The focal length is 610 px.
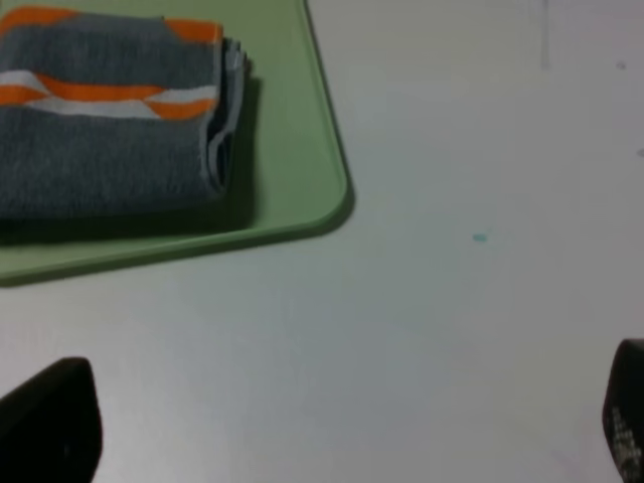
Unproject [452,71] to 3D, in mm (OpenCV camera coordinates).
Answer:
(85, -118, 421)

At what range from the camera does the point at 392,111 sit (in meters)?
0.401

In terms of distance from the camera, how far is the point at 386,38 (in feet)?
1.449

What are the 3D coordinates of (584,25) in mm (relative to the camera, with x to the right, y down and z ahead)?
(185, -158, 446)

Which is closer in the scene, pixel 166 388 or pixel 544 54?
pixel 166 388

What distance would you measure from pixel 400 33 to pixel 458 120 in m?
0.093

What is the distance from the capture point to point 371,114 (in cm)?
40.0

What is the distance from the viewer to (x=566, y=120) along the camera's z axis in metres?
0.393

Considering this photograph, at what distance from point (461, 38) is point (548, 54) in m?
0.061

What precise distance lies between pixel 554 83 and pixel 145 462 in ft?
1.259

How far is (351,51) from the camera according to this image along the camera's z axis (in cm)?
43.4

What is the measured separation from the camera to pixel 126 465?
0.102 metres

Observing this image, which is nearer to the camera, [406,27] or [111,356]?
[111,356]

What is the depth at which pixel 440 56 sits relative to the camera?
16.92 inches

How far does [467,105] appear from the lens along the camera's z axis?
1.323ft

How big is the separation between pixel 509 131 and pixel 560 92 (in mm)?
52

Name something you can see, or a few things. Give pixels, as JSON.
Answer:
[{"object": "towel", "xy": [106, 121]}, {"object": "tray", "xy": [293, 151]}]

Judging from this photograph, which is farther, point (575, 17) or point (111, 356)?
point (575, 17)
